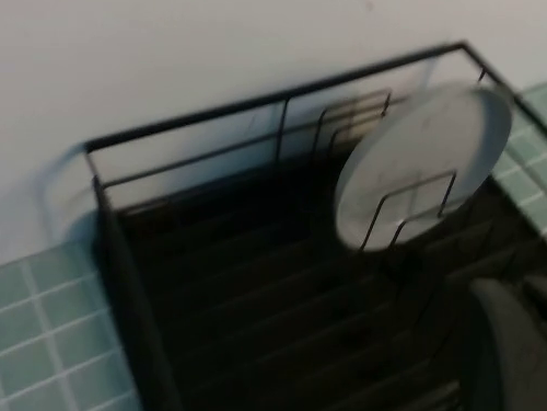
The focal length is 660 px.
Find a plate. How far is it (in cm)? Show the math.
Position in the image: (426, 162)
Opposite edges: (336, 230), (504, 96)
Apparent size = sqrt((504 - 336)^2 + (230 - 96)^2) = 215 px
Physical size ≈ 18.5 cm
Distance = focal length * physical size / apparent size = 660 * 18.5 / 215 = 56.8 cm
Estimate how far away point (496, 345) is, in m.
0.092
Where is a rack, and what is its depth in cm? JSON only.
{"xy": [240, 293], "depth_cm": 61.7}
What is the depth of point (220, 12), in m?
0.518
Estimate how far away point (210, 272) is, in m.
0.630
